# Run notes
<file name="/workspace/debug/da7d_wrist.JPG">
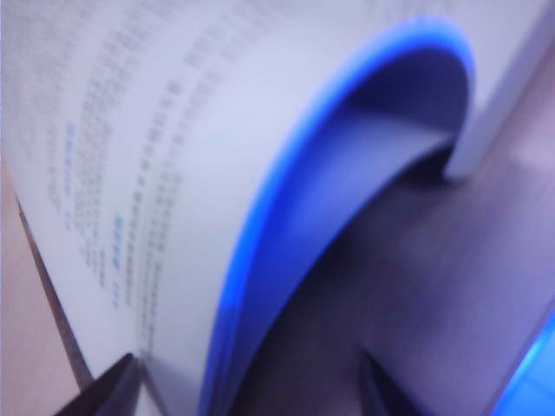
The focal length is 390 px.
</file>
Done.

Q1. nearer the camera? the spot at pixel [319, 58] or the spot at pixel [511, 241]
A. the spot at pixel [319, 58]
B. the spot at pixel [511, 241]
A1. A

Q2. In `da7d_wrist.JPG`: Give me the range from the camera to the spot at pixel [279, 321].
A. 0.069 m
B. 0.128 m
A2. B

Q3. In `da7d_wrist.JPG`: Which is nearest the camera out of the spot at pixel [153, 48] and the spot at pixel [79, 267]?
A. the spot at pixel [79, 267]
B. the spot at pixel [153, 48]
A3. B

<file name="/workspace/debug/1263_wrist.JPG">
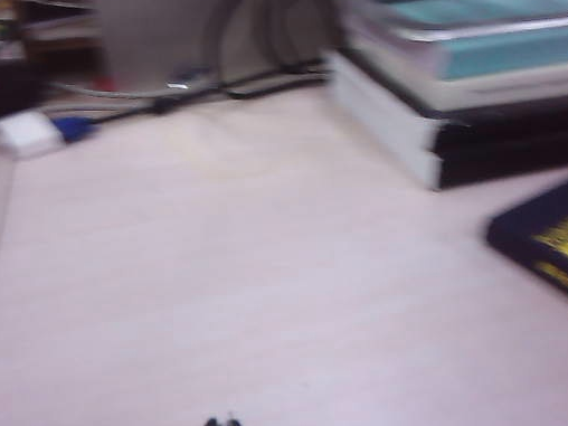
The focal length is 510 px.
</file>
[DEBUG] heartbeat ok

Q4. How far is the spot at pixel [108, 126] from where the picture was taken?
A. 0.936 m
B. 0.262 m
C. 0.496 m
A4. C

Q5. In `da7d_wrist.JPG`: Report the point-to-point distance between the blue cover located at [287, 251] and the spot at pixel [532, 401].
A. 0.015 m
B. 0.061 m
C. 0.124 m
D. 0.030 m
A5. B

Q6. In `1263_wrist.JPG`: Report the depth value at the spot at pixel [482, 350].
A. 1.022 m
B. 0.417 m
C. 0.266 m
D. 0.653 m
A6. C

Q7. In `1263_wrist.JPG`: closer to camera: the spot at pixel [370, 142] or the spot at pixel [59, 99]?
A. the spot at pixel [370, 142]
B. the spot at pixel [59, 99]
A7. A

